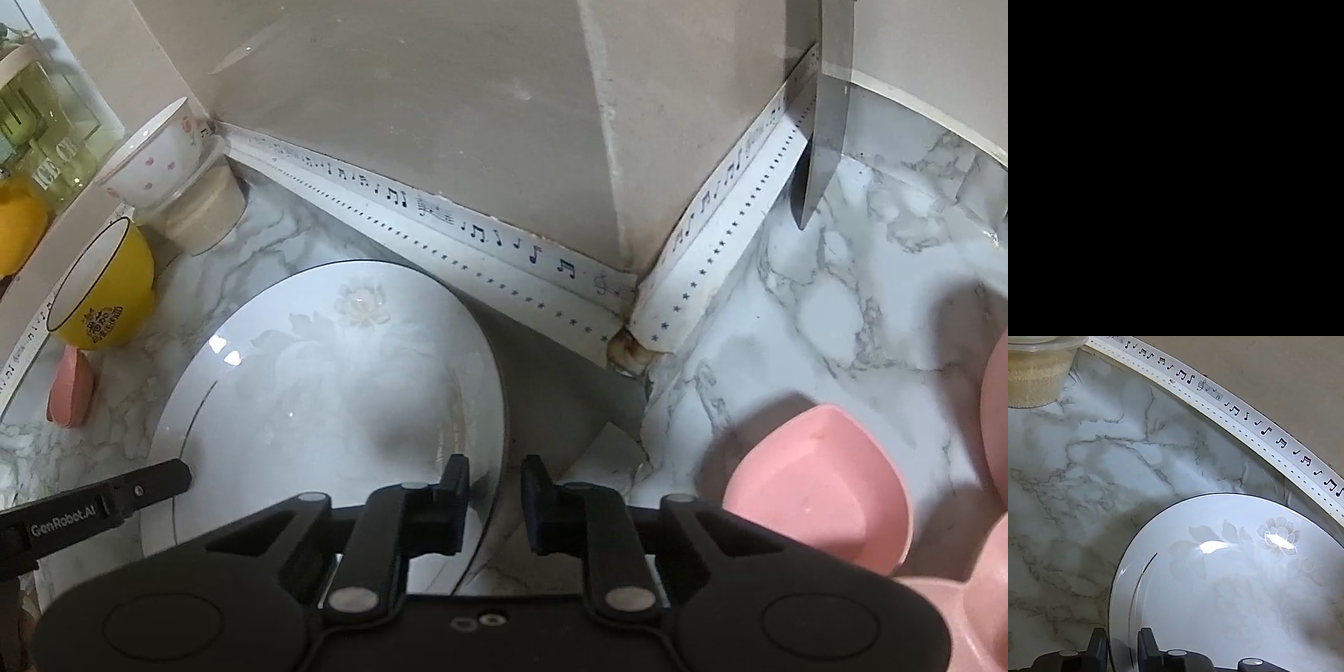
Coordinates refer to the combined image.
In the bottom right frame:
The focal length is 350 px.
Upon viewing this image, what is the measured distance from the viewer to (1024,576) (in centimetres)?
18.8

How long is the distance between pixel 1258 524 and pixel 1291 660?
9.9cm

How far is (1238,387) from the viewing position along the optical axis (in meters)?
0.27

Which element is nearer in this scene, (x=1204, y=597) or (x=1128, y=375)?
(x=1204, y=597)

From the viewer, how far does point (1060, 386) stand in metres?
0.32

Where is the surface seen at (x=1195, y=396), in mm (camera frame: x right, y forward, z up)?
(18, 288, 92)

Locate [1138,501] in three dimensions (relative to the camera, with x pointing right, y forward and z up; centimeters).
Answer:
(-2.8, 26.2, 0.2)

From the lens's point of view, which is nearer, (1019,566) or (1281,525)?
(1019,566)

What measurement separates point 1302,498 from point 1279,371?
0.10 m

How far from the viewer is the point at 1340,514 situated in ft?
0.80

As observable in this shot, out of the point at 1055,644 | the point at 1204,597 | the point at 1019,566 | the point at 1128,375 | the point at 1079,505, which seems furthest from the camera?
the point at 1128,375

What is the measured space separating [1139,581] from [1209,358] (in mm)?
193

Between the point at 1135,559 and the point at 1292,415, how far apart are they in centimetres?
16.4

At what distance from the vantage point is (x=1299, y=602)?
0.24 meters

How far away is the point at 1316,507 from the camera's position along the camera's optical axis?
0.25 meters

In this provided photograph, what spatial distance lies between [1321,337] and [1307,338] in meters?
0.01

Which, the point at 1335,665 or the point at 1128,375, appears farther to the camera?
the point at 1128,375

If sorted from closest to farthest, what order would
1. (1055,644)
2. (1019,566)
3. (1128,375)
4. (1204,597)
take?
1. (1055,644)
2. (1019,566)
3. (1204,597)
4. (1128,375)

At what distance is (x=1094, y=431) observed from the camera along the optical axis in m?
0.31

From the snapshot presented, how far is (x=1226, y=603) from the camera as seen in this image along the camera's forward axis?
0.718 feet

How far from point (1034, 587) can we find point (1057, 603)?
0.02m

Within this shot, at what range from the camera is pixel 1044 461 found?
0.858ft

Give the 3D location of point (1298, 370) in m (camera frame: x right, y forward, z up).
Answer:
(0.092, 0.232, 0.100)
